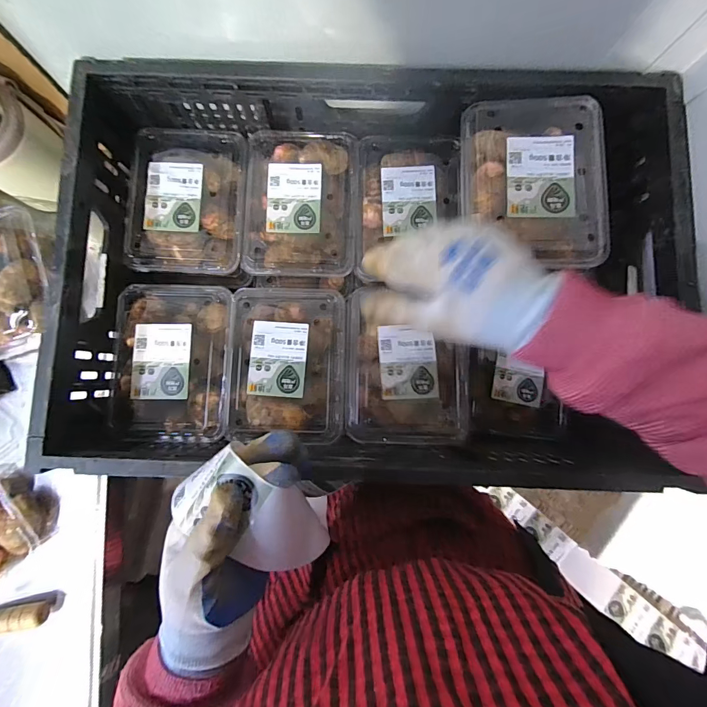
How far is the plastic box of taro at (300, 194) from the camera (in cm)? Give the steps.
Opposite edges: (299, 131), (299, 277)
True span: about 17.6 cm
Apparent span = 277 - 131 = 146 px
Focal length: about 380 px
Depth = focal length * true span / apparent span = 380 * 17.6 / 146 = 45.8 cm
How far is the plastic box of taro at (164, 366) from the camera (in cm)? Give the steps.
Opposite edges: (174, 284), (174, 446)
True span: about 18.1 cm
Apparent span = 446 - 284 = 162 px
Depth = focal length * true span / apparent span = 380 * 18.1 / 162 = 42.5 cm
